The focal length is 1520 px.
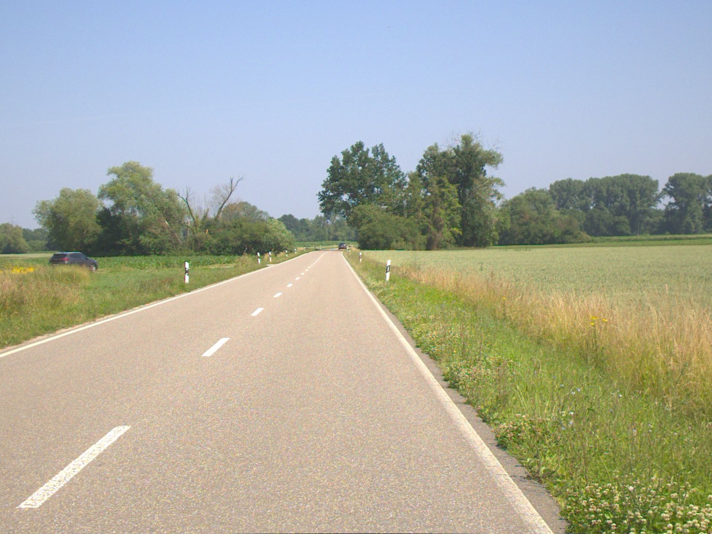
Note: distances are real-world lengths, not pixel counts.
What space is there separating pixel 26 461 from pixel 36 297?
75.9 ft

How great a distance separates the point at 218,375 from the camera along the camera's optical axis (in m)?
17.7

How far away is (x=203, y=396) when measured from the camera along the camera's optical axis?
49.6ft

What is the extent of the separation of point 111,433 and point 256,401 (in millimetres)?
2637

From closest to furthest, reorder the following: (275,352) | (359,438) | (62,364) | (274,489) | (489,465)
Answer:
1. (274,489)
2. (489,465)
3. (359,438)
4. (62,364)
5. (275,352)

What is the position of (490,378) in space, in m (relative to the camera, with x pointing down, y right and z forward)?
(1.07, 1.31, 14.81)

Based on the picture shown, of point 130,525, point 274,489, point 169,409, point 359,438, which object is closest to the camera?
point 130,525

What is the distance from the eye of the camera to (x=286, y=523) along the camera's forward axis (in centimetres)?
833

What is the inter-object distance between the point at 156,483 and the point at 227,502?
0.83 metres

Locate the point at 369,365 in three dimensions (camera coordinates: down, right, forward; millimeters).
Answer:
(1219, 168, 19068)

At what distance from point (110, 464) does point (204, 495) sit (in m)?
1.50

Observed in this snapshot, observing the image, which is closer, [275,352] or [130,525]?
[130,525]

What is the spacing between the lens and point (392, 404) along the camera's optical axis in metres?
14.5

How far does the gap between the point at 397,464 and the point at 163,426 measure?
279cm

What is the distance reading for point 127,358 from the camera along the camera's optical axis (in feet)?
65.5

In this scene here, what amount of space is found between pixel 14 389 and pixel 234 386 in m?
2.31

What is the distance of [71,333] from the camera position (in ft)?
84.7

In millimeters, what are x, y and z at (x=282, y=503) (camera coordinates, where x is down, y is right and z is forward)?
(1374, -431, 8940)

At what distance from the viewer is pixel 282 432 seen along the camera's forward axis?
1234 cm

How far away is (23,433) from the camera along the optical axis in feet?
40.5

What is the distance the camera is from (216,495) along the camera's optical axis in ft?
30.1

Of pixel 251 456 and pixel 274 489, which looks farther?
pixel 251 456
